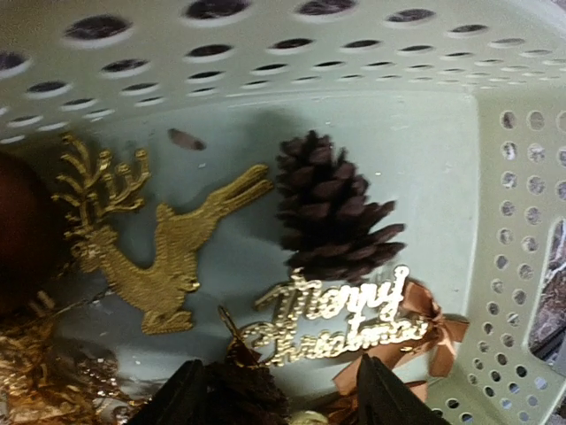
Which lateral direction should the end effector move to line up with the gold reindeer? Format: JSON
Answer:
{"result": "left"}
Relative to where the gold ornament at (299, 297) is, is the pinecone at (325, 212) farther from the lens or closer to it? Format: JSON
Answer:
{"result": "closer"}
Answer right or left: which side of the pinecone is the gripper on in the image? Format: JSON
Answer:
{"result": "left"}
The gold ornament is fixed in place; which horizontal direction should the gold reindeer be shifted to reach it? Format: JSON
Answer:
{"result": "right"}
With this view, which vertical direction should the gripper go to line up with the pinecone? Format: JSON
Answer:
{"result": "up"}
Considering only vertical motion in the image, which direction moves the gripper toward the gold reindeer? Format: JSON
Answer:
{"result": "up"}
